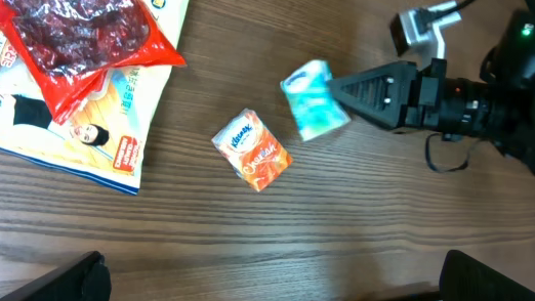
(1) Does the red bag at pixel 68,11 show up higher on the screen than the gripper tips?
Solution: Yes.
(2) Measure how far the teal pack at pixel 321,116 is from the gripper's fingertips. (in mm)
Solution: 271 mm.
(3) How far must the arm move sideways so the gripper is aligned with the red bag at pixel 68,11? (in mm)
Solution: Left 138 mm.
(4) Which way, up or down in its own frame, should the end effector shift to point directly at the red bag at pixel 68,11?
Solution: Up.
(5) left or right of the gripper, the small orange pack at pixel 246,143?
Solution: Left.
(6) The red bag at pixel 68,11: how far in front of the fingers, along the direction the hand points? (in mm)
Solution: 170 mm.
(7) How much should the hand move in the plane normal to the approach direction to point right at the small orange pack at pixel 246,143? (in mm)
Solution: Left 26 mm and down 66 mm.
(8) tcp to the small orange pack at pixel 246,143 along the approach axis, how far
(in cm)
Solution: 22.8 cm.
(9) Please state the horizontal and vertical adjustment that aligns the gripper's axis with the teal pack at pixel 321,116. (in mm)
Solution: Right 51 mm and down 49 mm.
